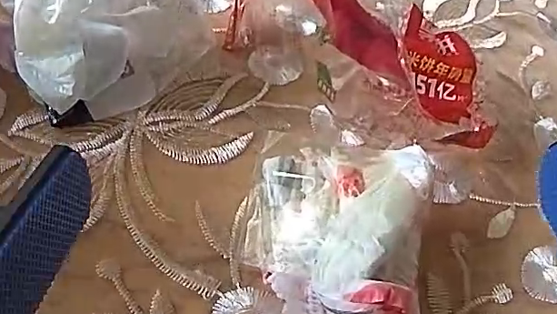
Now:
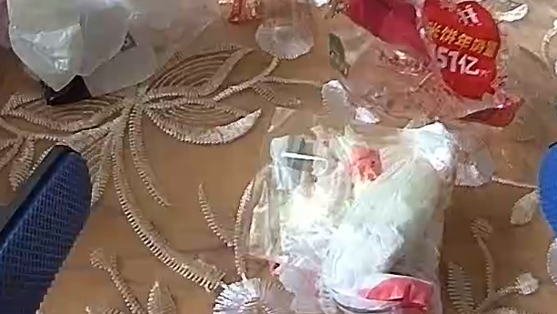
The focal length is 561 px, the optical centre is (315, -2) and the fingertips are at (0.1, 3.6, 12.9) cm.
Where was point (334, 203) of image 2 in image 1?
[321, 217]
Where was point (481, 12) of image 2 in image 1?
[458, 42]
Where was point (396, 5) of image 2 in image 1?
[379, 35]
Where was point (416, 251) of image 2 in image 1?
[396, 260]
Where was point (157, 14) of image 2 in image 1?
[155, 43]
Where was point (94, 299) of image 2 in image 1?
[99, 307]
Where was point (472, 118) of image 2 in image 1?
[449, 141]
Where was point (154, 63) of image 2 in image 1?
[153, 88]
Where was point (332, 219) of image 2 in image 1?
[319, 232]
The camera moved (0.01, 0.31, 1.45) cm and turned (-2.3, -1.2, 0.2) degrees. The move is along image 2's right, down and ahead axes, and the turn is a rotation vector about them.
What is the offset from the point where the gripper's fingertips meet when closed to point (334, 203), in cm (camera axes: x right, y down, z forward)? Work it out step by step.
Match in image 1: (321, 217)
Lens distortion: too large to triangulate
Estimated depth ~ 12.7 cm
Right of the camera ~ 0.5 cm
Down from the camera ~ 4.9 cm
From the fingertips = (right, down, depth) - fingertips = (0.5, 4.9, 12.7) - (0.1, 3.6, 12.9) = (0.4, 1.3, -0.2) cm
If I closed now, would that point be between the fingertips? maybe
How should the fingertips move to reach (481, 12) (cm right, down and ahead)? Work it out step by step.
Match in image 1: (458, 42)
Lens distortion: too large to triangulate
Estimated depth ~ 18.4 cm
Right of the camera ~ 5.6 cm
Down from the camera ~ 0.5 cm
From the fingertips = (right, down, depth) - fingertips = (5.6, 0.5, 18.4) - (0.1, 3.6, 12.9) = (5.5, -3.1, 5.5) cm
If I closed now, would that point be between the fingertips? no
